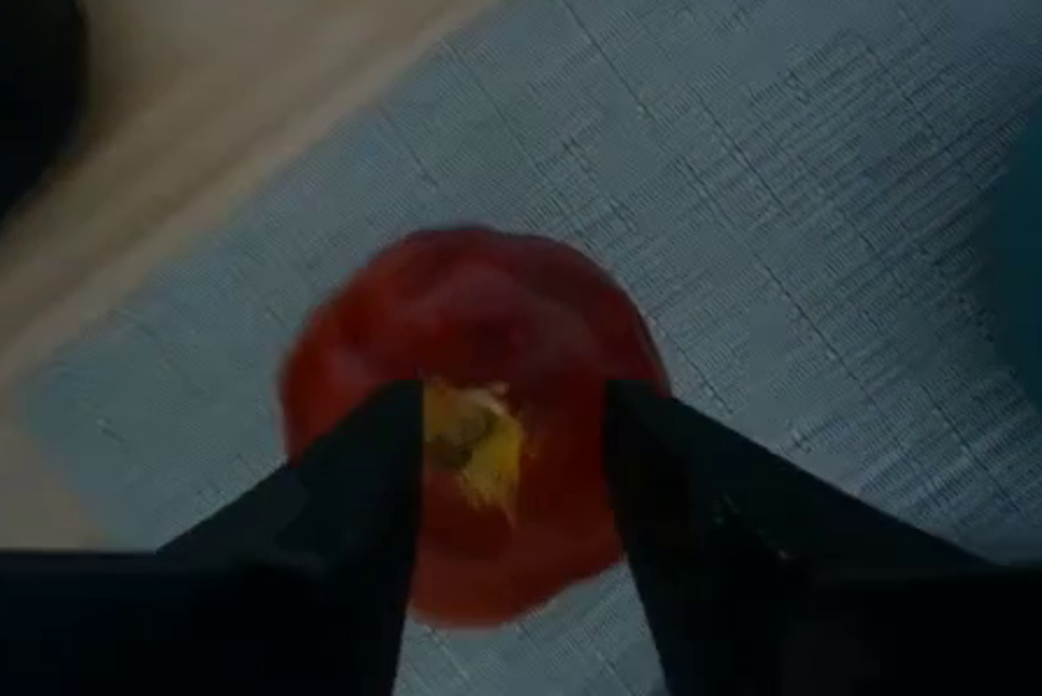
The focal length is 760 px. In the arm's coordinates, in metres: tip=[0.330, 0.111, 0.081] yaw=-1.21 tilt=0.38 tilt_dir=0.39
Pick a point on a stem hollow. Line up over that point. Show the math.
Stem hollow: pixel (480, 448)
Where the gripper would land: (522, 407)
Offset right in the picture ≈ -0.007 m
Offset up in the picture ≈ -0.006 m
Picture right, in the arm's axes = (cos(yaw), sin(yaw)) = (cos(-1.21), sin(-1.21)) = (0.353, -0.936)
Picture up, in the arm's axes = (-sin(yaw), cos(yaw)) = (0.936, 0.353)
Move = offset right × picture right + offset up × picture up = -0.007 × (0.353, -0.936) + (-0.006) × (0.936, 0.353) = (-0.008, 0.004) m
Target = tip + move = (0.330, 0.111) + (-0.008, 0.004) = (0.322, 0.115) m
Length of the move = √((-0.008)² + 0.004²) = 0.009 m
Already lined up (within 0.02 m)? 0.009 < 0.02, so yes
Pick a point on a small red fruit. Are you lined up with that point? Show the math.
Small red fruit: pixel (475, 313)
Where the gripper would land: (522, 407)
Offset right in the picture ≈ -0.007 m
Offset up in the picture ≈ 0.015 m
Picture right, in the arm's axes = (cos(yaw), sin(yaw)) = (cos(-1.21), sin(-1.21)) = (0.353, -0.936)
Picture up, in the arm's axes = (-sin(yaw), cos(yaw)) = (0.936, 0.353)
Move = offset right × picture right + offset up × picture up = -0.007 × (0.353, -0.936) + 0.015 × (0.936, 0.353) = (0.012, 0.012) m
Target = tip + move = (0.330, 0.111) + (0.012, 0.012) = (0.342, 0.123) m
Length of the move = √(0.012² + 0.012²) = 0.017 m
Lined up (within 0.02 m)? 0.017 < 0.02, so yes
